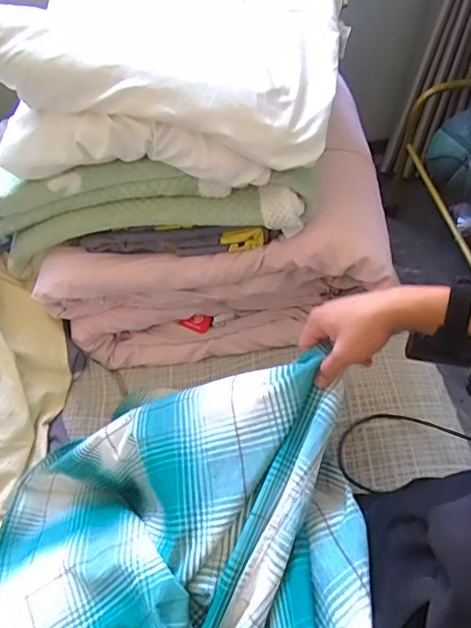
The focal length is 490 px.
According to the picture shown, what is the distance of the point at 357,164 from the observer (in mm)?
793

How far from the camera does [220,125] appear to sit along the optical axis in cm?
55.1

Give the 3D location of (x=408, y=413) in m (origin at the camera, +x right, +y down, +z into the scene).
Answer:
(0.252, 0.145, 0.722)

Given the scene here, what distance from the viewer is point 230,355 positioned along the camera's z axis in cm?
79.5

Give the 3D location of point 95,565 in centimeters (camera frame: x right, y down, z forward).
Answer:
(-14.8, 26.4, 52.2)

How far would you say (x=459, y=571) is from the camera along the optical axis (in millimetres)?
286

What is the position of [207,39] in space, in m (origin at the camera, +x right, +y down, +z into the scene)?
(-0.041, -0.411, 0.720)

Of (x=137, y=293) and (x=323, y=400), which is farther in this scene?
(x=137, y=293)

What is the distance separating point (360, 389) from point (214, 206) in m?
0.346

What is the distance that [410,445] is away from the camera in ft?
2.287

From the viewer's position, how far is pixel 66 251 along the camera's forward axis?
72.3 cm

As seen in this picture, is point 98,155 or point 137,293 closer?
point 98,155

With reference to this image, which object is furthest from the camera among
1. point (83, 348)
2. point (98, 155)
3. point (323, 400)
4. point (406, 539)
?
point (83, 348)

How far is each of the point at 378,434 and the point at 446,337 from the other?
27.1 centimetres

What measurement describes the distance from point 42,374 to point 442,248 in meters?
1.066

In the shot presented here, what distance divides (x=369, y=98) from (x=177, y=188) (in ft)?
3.135

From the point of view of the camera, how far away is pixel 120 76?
21.88 inches

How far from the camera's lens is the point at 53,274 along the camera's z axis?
699 mm

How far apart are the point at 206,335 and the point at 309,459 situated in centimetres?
32.9

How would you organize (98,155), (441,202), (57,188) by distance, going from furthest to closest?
1. (441,202)
2. (57,188)
3. (98,155)

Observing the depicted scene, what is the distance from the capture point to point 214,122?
55.0 centimetres

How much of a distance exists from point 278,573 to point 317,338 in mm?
232

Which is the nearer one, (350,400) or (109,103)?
(109,103)
